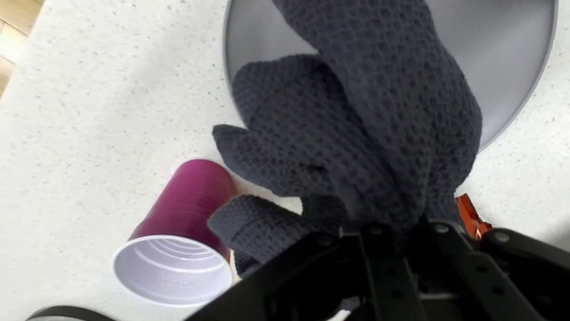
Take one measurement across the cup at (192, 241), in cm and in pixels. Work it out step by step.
Physical size ~ 12.9 cm
Opposite edges: (149, 301), (234, 185)
Size in the image = sqrt((234 - 149)**2 + (301 - 185)**2) = 144 px
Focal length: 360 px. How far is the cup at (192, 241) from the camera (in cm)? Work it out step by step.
Depth = focal length * physical size / size in the image = 360 * 12.9 / 144 = 32.2 cm
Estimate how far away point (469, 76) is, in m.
0.319
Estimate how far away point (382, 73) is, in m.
0.122
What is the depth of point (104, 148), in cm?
34.9
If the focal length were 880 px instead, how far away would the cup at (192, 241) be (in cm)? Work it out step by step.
Depth = focal length * physical size / size in the image = 880 * 12.9 / 144 = 78.8 cm
